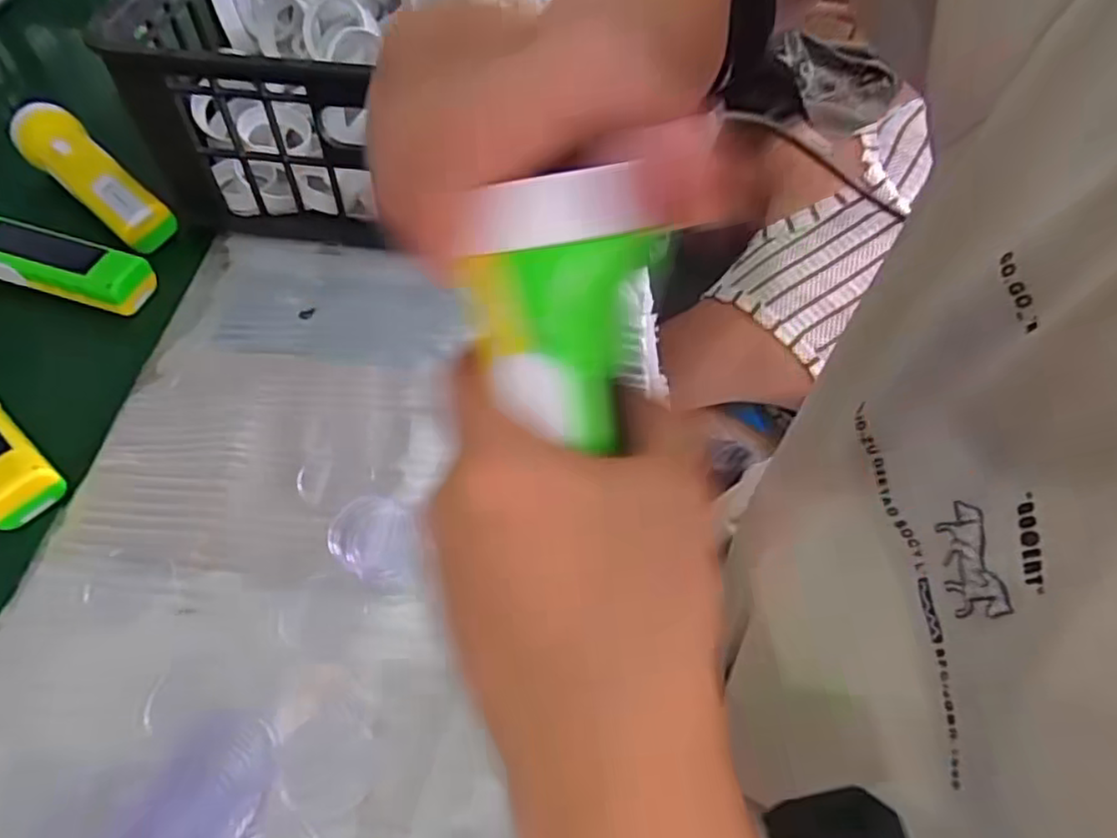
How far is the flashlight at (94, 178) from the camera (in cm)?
50.8
